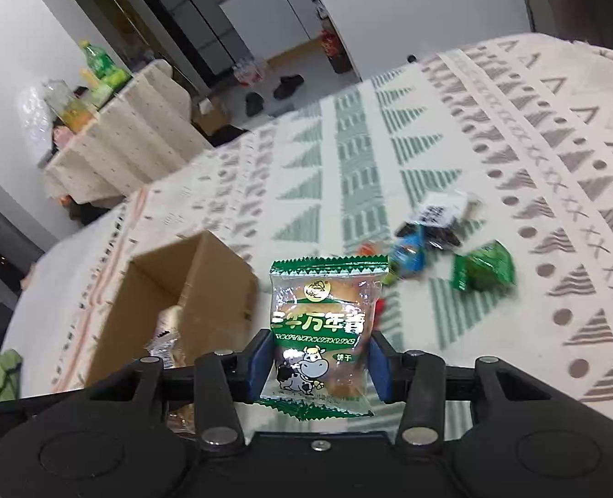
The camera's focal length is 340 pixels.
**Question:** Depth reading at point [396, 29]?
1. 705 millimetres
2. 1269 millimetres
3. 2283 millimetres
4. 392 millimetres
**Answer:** 2

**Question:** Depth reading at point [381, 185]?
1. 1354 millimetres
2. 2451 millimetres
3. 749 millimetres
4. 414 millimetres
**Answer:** 4

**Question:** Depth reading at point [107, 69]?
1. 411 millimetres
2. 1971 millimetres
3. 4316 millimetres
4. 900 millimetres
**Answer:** 4

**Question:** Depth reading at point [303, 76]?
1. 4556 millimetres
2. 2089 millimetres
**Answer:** 2

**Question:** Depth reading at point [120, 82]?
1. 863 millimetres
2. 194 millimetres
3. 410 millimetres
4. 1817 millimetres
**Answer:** 1

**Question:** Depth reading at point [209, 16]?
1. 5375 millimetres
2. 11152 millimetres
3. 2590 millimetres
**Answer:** 3

